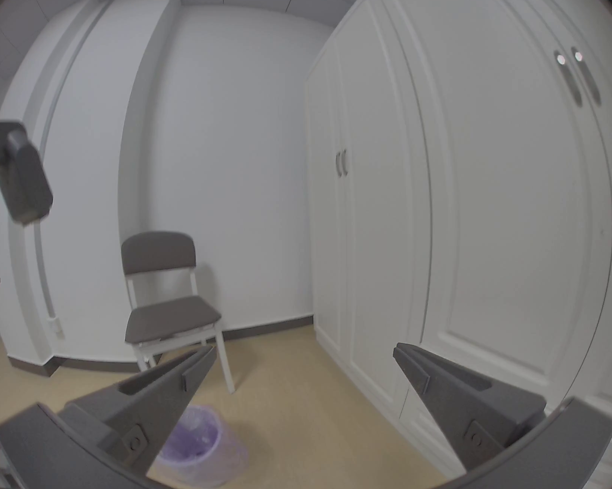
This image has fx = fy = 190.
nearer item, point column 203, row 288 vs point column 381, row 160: point column 381, row 160
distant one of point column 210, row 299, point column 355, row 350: point column 210, row 299
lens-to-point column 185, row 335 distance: 62.6 cm
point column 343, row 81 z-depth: 68.8 cm
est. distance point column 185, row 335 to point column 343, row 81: 123.2 cm
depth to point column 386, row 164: 55.7 cm
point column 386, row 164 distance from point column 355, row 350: 75.8 cm
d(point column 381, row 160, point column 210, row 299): 123.4 cm
